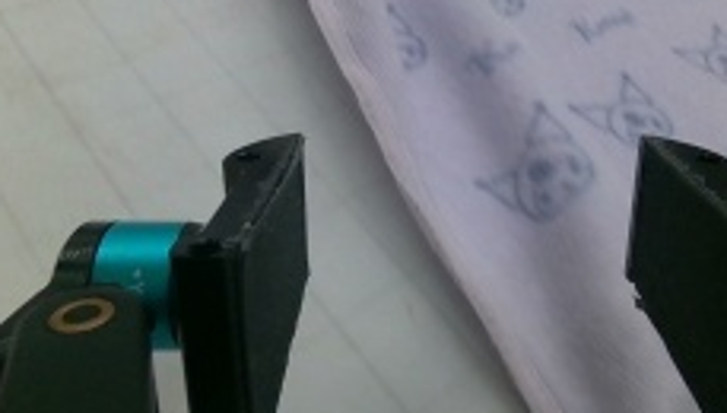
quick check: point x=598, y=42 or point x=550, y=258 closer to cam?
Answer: point x=550, y=258
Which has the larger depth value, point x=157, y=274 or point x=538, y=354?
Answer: point x=538, y=354
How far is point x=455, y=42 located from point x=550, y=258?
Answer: 8 centimeters
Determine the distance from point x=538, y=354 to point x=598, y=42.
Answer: 12 centimeters
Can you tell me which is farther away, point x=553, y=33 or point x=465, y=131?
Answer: point x=553, y=33
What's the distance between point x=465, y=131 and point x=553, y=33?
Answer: 6 centimeters
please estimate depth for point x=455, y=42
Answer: 20 centimeters
